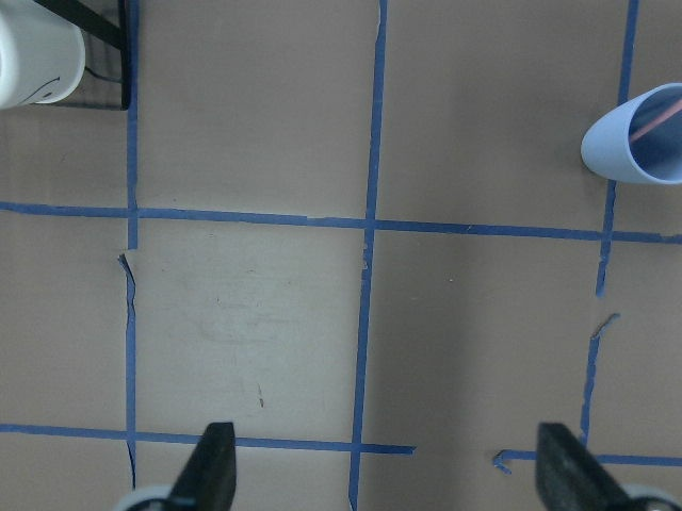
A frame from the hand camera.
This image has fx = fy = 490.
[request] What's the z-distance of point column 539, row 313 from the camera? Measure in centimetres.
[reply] 50.8 centimetres
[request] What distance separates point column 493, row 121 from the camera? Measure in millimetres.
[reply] 486 millimetres
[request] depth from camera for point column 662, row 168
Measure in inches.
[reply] 17.3 inches
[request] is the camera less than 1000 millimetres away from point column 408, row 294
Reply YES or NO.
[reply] YES
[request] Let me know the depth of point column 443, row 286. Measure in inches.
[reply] 19.9 inches
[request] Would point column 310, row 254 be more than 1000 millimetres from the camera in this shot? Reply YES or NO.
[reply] NO
